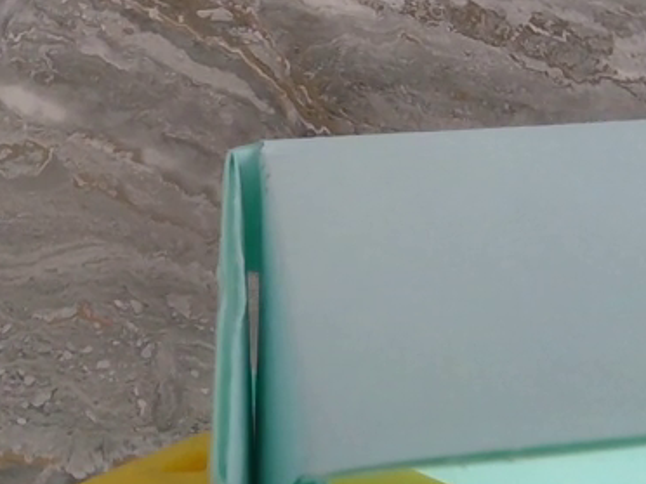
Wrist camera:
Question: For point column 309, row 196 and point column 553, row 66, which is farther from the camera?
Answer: point column 553, row 66

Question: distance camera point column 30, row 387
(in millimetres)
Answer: about 219 millimetres

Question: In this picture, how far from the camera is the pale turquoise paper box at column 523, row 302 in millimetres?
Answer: about 62 millimetres

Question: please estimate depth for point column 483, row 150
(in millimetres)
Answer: about 73 millimetres

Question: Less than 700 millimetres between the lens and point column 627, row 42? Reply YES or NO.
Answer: YES

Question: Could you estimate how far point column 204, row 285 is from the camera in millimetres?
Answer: about 253 millimetres

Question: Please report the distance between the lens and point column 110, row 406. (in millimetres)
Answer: about 225 millimetres

